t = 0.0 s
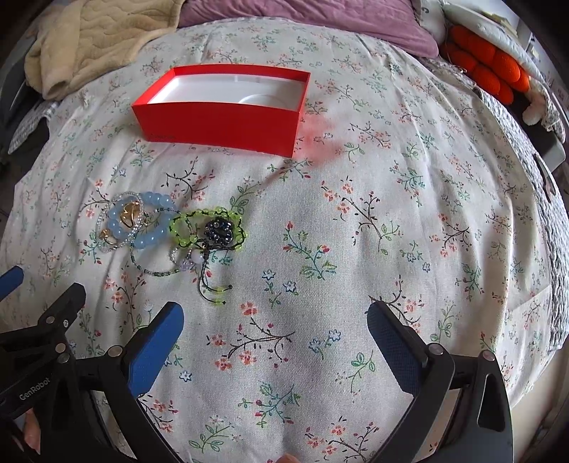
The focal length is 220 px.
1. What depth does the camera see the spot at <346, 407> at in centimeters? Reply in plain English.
I'd estimate 12.1 centimetres.
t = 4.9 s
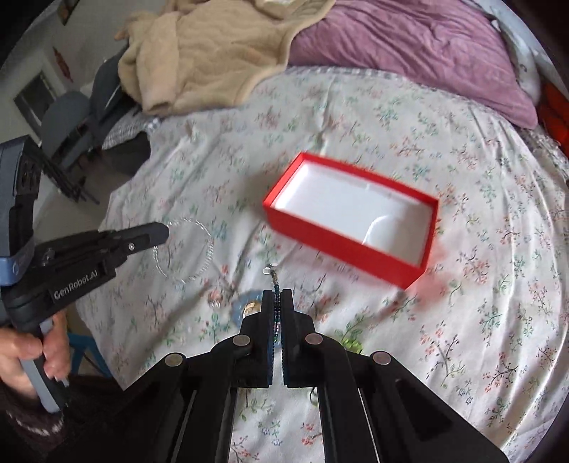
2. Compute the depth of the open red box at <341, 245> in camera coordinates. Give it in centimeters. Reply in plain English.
The depth is 21.4 centimetres.
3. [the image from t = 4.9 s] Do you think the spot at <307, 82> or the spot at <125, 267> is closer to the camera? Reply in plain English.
Should be the spot at <125, 267>.
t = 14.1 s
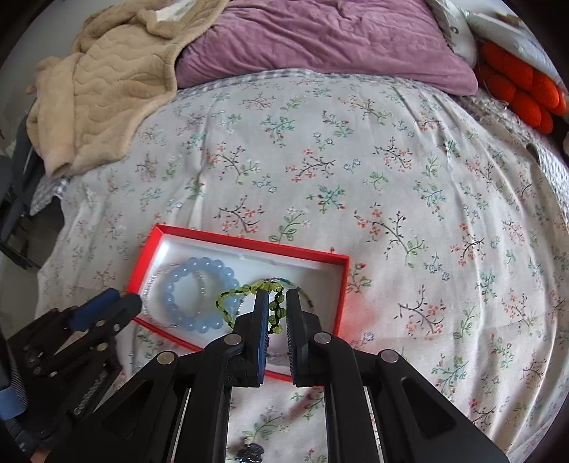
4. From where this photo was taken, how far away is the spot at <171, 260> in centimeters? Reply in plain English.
It's about 19.3 centimetres away.
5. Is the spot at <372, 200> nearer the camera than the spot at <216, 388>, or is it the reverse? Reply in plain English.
Closer: the spot at <216, 388>
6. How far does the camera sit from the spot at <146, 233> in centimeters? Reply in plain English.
Approximately 25.4 centimetres.
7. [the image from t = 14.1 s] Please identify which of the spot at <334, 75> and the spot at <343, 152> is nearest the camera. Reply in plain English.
The spot at <343, 152> is the nearer one.
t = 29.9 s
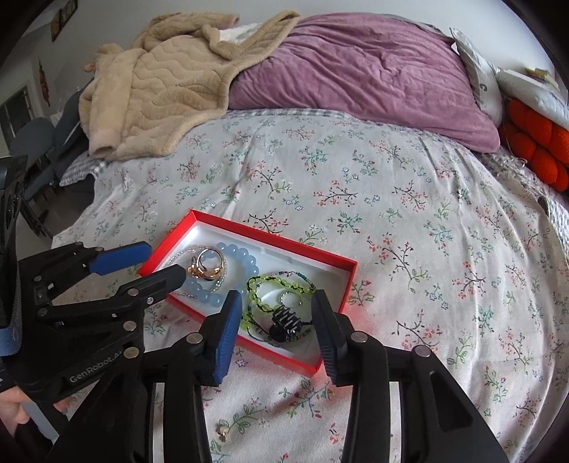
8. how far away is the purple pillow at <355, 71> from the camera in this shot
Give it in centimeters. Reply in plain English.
42.0 centimetres or so.
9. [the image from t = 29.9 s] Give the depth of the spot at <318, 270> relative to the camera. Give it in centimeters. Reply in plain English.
Close to 18.8 centimetres.
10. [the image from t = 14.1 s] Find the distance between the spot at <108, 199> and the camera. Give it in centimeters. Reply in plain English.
Maybe 33.2 centimetres.
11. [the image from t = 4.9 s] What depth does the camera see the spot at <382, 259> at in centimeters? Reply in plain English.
18.9 centimetres from the camera.
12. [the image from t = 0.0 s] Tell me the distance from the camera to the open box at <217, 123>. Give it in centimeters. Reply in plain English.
Roughly 18.2 centimetres from the viewpoint.
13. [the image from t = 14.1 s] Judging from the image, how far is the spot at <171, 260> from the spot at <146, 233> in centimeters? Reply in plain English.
About 9.9 centimetres apart.
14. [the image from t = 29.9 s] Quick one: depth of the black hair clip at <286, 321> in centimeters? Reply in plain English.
About 15.0 centimetres.
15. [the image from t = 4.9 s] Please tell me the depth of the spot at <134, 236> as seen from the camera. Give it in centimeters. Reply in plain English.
I'd estimate 15.0 centimetres.
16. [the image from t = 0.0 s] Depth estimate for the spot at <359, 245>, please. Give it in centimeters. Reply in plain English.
Roughly 17.5 centimetres from the viewpoint.
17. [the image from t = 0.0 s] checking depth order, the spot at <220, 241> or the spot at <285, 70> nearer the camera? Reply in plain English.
The closer one is the spot at <220, 241>.
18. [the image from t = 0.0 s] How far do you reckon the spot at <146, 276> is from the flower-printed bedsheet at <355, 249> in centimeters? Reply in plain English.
They're about 17.6 centimetres apart.
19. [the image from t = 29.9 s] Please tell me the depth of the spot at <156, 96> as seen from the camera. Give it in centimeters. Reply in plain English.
50.1 centimetres.
